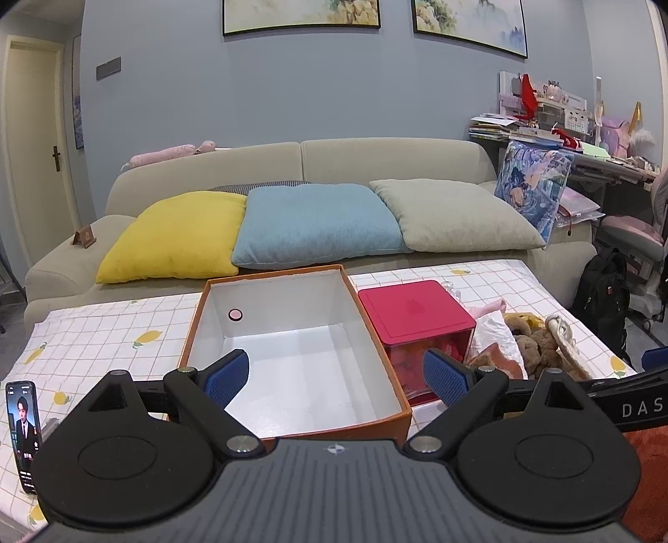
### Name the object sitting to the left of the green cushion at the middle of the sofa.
The middle cushion is blue, not green; a yellow cushion is left of it.

### The surface at x=187, y=346 and the orange box seen at x=301, y=368: which of them is farther from the lens?
the orange box seen at x=301, y=368

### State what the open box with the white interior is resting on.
The open box is on the table covered with a grid-patterned cloth.

### hey which is further back, the surface at x=542, y=271 or the surface at x=336, y=308
the surface at x=542, y=271

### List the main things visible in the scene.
Sofa, cushions, table, open box, lidded container, phone, desk, backpack, pictures, door

### Where along the depth axis is the surface at x=559, y=361, counting from the camera? I need it in centimetres.
35.3 cm

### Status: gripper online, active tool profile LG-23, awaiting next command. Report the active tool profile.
LG-23

